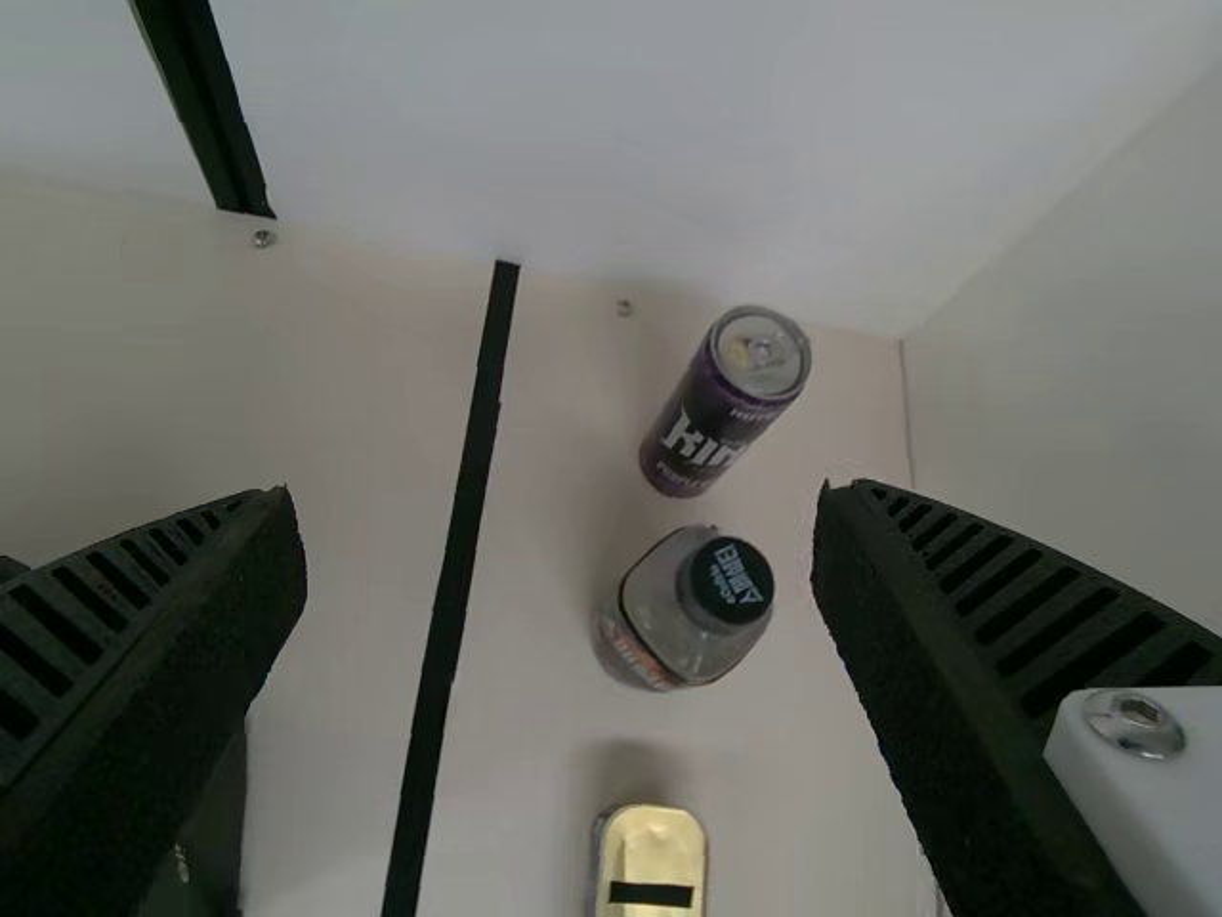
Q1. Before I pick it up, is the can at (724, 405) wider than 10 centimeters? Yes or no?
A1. no

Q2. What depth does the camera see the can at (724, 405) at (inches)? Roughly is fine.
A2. 15 inches

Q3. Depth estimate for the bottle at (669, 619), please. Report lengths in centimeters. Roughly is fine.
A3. 34 centimeters

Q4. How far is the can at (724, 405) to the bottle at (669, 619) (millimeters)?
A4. 114 millimeters

